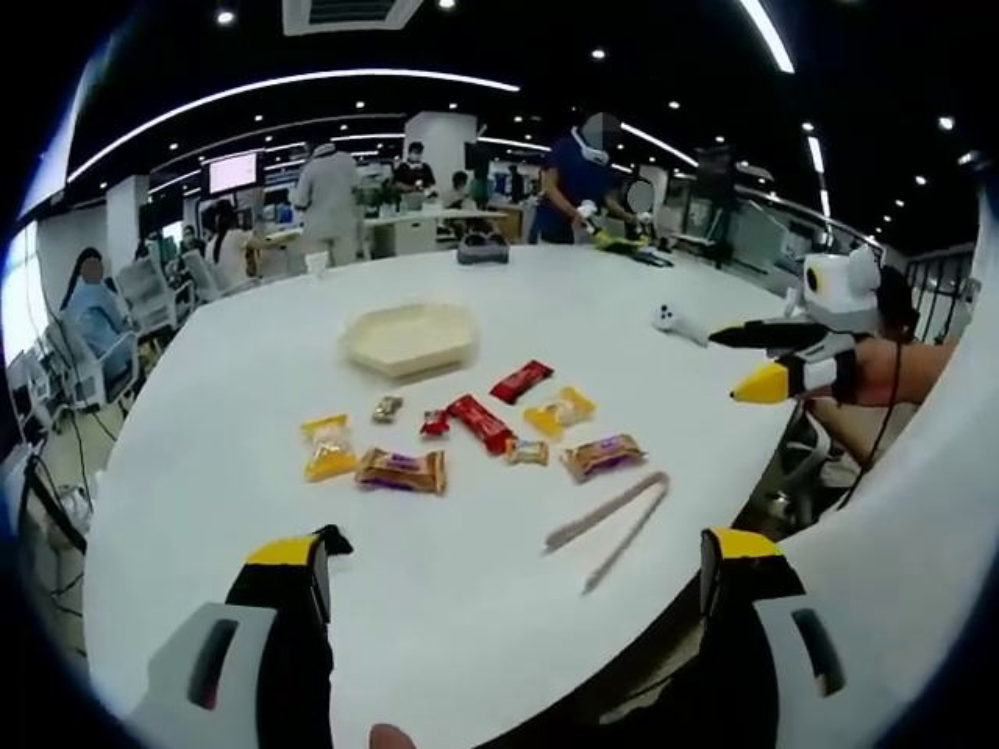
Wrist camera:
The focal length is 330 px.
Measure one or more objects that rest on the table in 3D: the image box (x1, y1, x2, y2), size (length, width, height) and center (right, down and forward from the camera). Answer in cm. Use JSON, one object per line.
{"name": "brown candy bar", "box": [356, 448, 446, 495], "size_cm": [8.0, 3.2, 2.5], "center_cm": [-9.0, 8.4, 27.6]}
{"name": "yellow wrapped candy", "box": [301, 415, 357, 482], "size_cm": [7.3, 5.4, 1.6], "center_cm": [-17.4, 7.3, 29.6]}
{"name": "brown candy bar", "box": [562, 434, 645, 482], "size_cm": [7.9, 3.3, 1.8], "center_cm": [10.3, 7.9, 30.6]}

